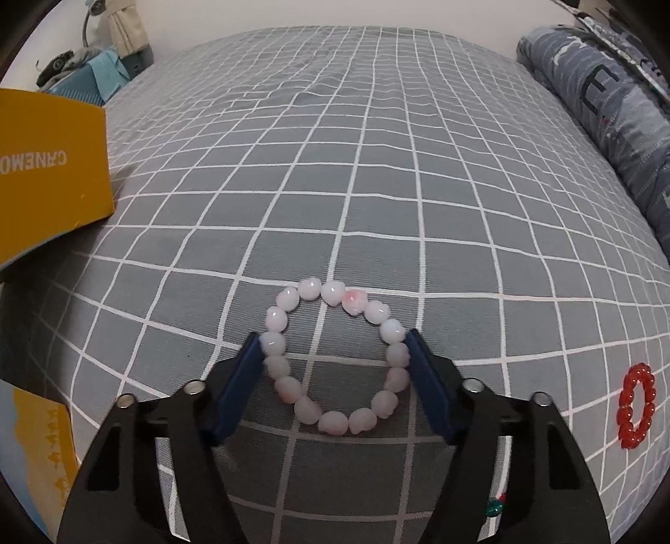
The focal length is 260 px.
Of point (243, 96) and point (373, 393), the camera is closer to point (373, 393).
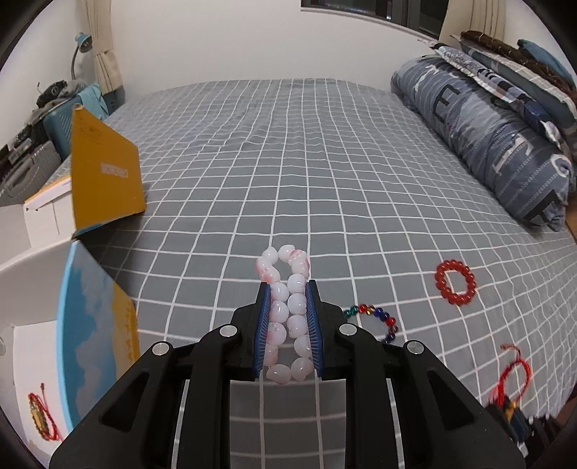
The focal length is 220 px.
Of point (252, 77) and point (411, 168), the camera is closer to point (411, 168).
